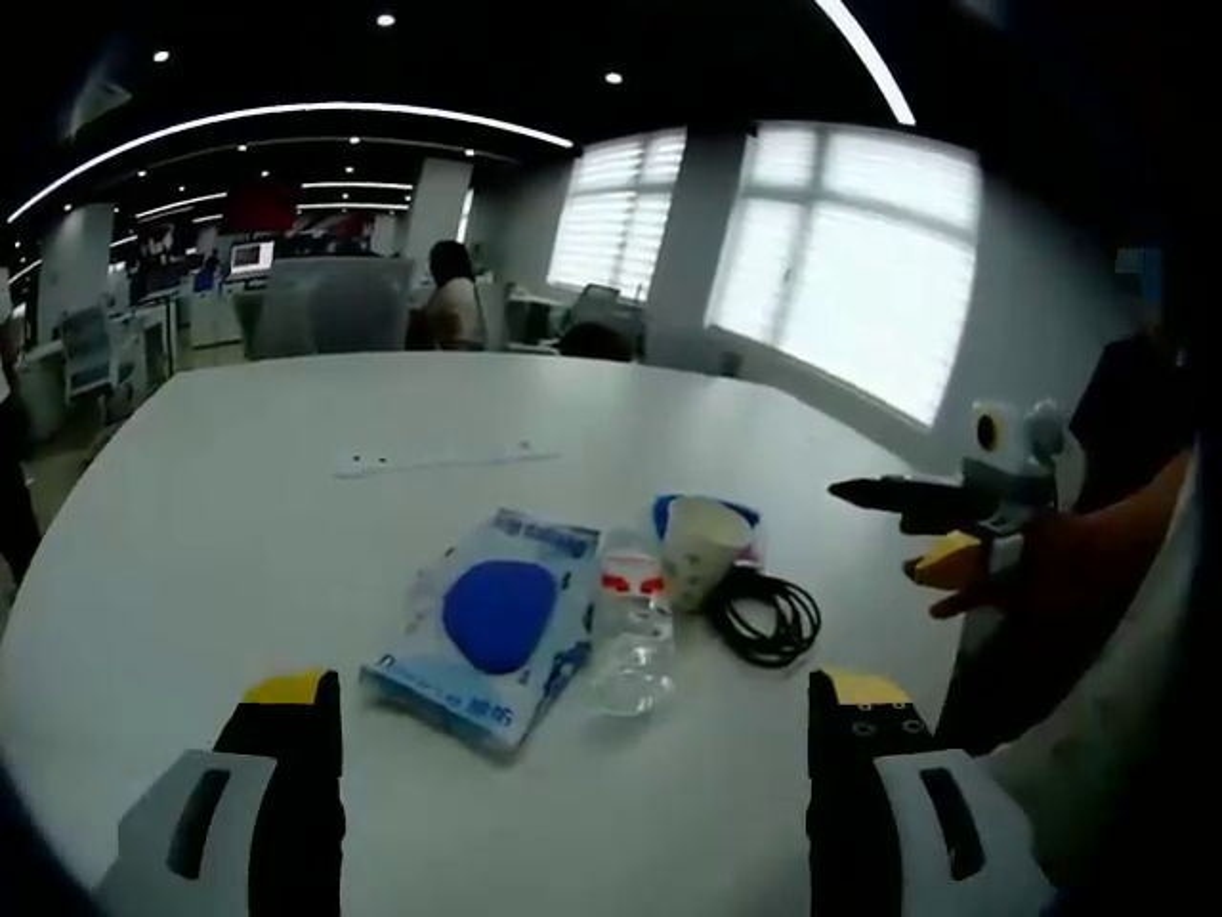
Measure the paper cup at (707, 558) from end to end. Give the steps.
Physical size: about 8.5 cm
Endpoints: (707, 499), (707, 595)
Size in the image = 595 - 499 = 96 px
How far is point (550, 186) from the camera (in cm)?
410.7
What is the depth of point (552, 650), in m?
0.27
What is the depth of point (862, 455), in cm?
90.1
